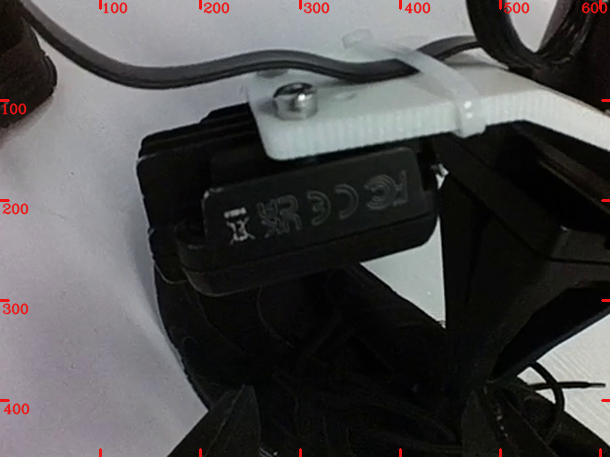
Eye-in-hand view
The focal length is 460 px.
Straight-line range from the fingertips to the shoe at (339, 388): 77 millimetres.
